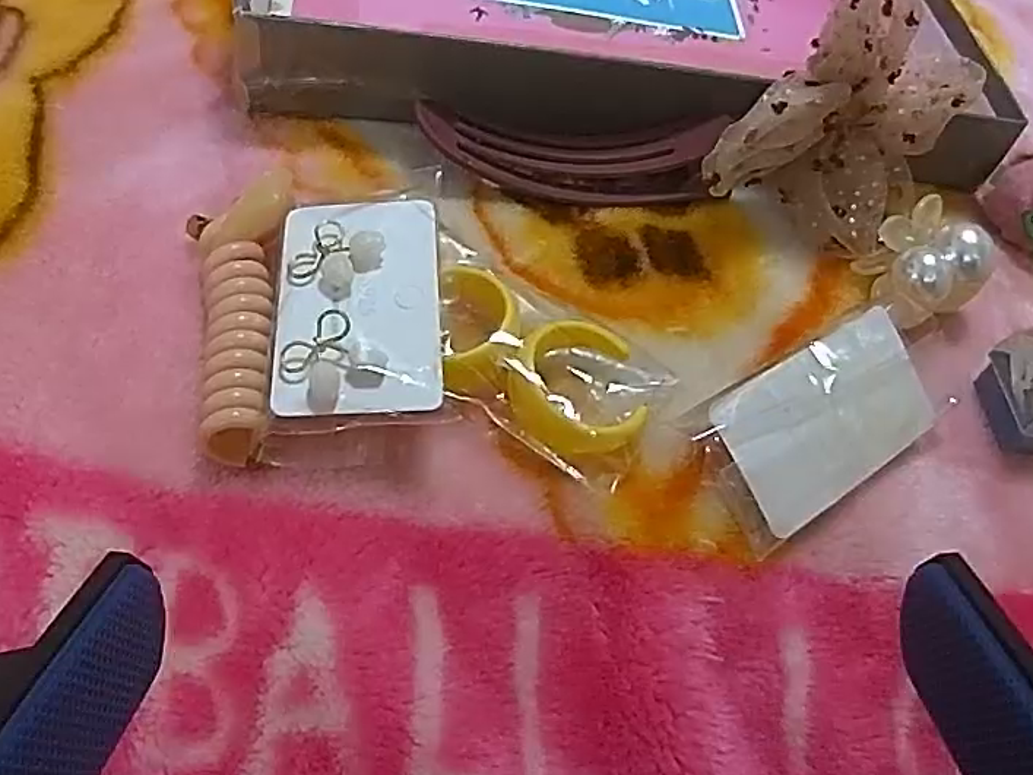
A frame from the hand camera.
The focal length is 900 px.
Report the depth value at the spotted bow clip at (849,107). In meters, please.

Roughly 0.275 m.

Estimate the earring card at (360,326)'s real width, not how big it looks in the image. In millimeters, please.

Around 41 mm, I'd say.

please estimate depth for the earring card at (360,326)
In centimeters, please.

Approximately 21.3 cm.

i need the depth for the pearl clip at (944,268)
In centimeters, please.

About 26.5 cm.

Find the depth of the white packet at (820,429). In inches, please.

Roughly 9.1 in from the viewpoint.

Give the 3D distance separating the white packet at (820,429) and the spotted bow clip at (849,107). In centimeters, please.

I get 11.1 cm.

